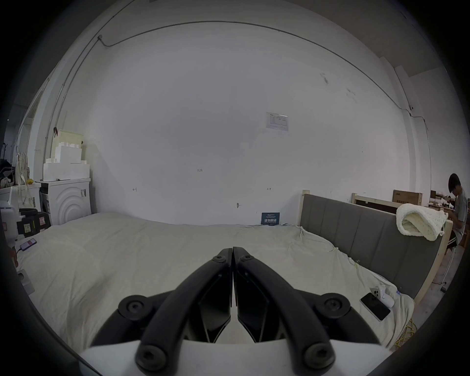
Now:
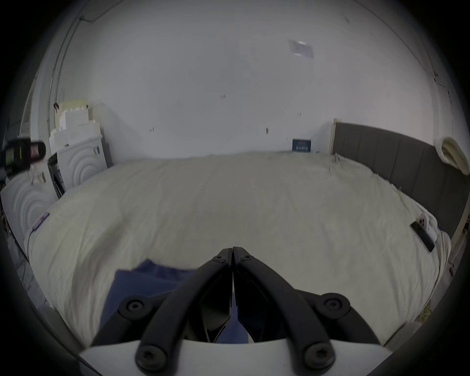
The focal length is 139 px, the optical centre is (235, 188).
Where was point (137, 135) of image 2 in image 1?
[122, 190]
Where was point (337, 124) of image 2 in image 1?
[305, 196]
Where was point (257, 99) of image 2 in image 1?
[230, 175]
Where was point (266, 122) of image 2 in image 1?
[237, 197]
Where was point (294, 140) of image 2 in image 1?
[263, 213]
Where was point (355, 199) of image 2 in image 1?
[301, 282]
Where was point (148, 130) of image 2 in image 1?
[132, 189]
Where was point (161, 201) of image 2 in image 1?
[135, 272]
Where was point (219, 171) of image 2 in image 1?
[186, 249]
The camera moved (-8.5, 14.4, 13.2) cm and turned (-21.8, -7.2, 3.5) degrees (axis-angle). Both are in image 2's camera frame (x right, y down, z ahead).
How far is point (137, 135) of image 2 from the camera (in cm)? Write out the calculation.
Same point in image 1: (122, 190)
Lens distortion: too large to triangulate
Depth by eye: about 103.2 cm
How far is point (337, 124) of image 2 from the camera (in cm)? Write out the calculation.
Same point in image 1: (305, 196)
Lens distortion: too large to triangulate
Depth by eye: about 85.1 cm
